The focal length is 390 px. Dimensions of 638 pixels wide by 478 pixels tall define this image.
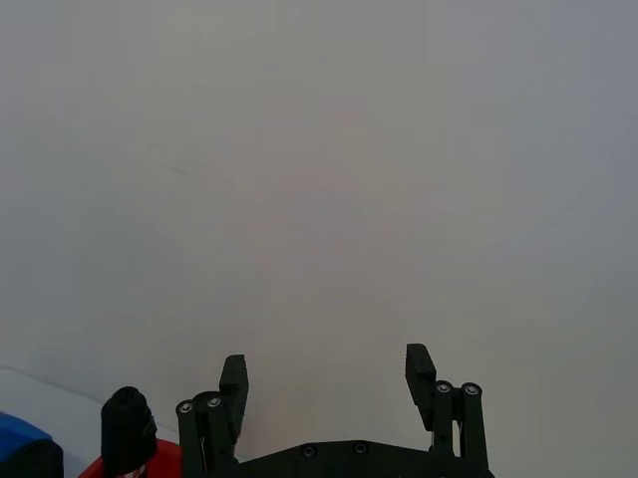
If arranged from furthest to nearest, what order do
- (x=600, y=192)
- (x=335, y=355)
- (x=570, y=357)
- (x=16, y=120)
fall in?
1. (x=16, y=120)
2. (x=335, y=355)
3. (x=570, y=357)
4. (x=600, y=192)

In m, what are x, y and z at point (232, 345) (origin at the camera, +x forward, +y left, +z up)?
(0.478, 0.102, -0.129)

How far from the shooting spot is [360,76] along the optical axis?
37.4 cm

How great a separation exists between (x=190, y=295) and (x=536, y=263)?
381 mm

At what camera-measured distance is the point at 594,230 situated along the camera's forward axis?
34.5 cm

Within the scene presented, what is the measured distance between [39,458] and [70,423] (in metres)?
0.297

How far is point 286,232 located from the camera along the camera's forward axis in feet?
1.407

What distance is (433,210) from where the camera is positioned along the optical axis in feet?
1.249

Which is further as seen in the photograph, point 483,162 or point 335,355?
point 335,355

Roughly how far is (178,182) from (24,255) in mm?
278

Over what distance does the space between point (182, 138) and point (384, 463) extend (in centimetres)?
41.3

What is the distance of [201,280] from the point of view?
0.472 meters

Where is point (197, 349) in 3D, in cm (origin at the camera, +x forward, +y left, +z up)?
(49.4, 15.0, -13.9)

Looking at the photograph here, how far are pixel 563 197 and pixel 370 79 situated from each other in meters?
0.206

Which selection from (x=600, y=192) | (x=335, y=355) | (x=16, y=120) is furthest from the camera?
(x=16, y=120)

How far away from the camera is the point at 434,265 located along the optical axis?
0.391 meters

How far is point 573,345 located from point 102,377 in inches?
23.07

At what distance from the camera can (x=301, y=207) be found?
0.418 metres

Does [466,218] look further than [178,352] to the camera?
No

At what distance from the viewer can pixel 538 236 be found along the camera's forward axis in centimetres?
35.9

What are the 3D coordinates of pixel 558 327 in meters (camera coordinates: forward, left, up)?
(0.370, -0.230, -0.083)

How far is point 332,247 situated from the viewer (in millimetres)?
417

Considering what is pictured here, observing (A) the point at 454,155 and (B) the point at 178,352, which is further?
(B) the point at 178,352
